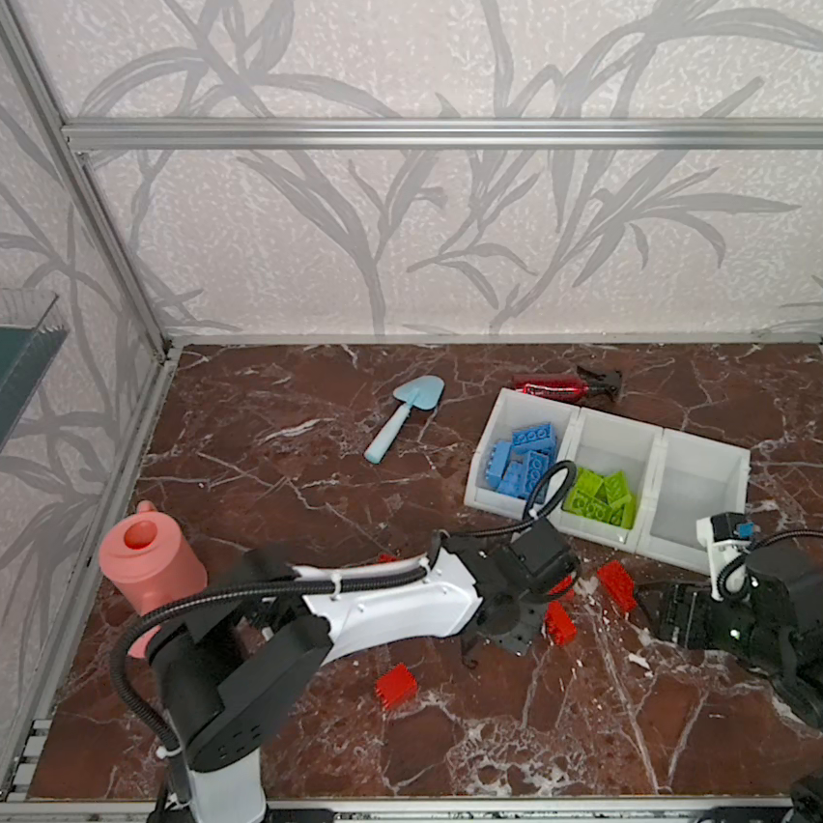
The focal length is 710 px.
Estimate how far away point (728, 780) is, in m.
0.798
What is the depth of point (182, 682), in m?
0.479
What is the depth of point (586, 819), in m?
0.782
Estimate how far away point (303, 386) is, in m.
1.172
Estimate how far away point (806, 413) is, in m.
1.139
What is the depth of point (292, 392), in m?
1.164
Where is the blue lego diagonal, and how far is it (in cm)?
(496, 460), 104.2 cm
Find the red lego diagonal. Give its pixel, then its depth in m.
(616, 579), 0.928 m
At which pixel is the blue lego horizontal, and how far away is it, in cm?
(543, 437), 104.3 cm
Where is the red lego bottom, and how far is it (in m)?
(397, 686), 0.840 m
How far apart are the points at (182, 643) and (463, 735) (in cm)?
44.6
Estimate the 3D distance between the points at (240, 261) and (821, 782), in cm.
103.3
